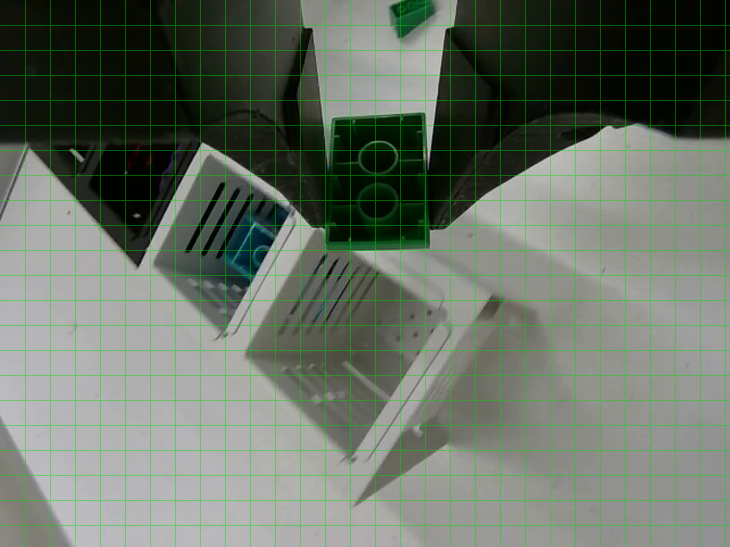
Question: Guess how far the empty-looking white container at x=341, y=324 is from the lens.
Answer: Along the camera's viewing axis, the empty-looking white container at x=341, y=324 is 28.4 cm out.

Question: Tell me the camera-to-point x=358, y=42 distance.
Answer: From the viewpoint of this photo, point x=358, y=42 is 37.5 cm away.

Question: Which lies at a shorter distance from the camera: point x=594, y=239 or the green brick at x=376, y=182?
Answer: In the comparison between point x=594, y=239 and the green brick at x=376, y=182, the closer to the camera is the green brick at x=376, y=182.

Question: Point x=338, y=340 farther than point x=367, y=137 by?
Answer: Compared with point x=367, y=137, point x=338, y=340 is farther from the lens by 14.6 cm.

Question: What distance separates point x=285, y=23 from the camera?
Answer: Point x=285, y=23 is at a depth of 7.6 cm.

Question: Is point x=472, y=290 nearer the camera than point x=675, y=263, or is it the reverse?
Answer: In the comparison between point x=472, y=290 and point x=675, y=263, the closer to the camera is point x=472, y=290.

